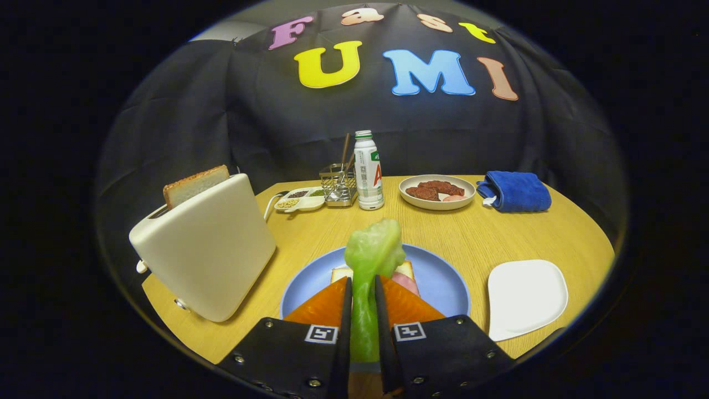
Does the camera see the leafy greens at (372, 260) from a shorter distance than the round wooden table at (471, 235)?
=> Yes
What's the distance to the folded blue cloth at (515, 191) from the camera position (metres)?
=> Around 0.311 metres
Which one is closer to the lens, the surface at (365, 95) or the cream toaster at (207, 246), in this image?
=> The cream toaster at (207, 246)
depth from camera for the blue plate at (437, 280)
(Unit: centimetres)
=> Around 20.3 centimetres
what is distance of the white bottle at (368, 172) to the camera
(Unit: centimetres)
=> Around 40.1 centimetres
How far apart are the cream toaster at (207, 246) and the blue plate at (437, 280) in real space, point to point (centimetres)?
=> Around 29.3 centimetres
